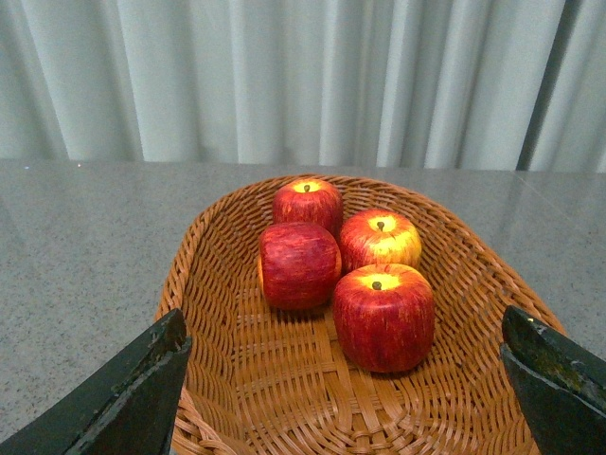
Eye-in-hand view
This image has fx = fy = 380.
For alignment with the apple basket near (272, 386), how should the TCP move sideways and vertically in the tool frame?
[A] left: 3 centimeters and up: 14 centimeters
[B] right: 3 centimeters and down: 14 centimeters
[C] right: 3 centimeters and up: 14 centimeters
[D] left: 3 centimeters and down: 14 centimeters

D

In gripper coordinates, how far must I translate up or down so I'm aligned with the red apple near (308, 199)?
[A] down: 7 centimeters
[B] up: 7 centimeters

A

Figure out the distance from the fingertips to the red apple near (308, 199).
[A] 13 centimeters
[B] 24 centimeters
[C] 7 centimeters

B

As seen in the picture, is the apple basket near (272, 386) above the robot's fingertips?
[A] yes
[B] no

B

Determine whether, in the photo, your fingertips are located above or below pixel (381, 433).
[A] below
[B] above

B

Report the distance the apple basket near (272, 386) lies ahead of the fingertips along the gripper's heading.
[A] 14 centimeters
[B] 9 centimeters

B

